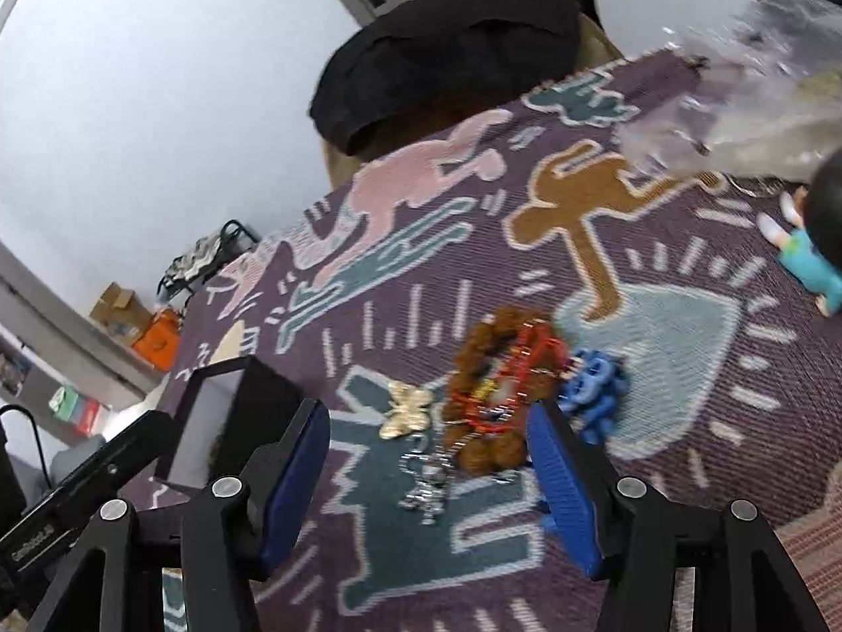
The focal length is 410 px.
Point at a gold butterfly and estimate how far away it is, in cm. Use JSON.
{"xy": [406, 416], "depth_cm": 25.6}
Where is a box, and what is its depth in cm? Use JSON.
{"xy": [118, 308], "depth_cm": 205.0}
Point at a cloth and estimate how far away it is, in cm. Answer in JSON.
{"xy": [491, 34], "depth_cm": 50.5}
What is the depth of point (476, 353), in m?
0.250
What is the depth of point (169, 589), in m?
0.252
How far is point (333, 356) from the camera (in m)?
0.343
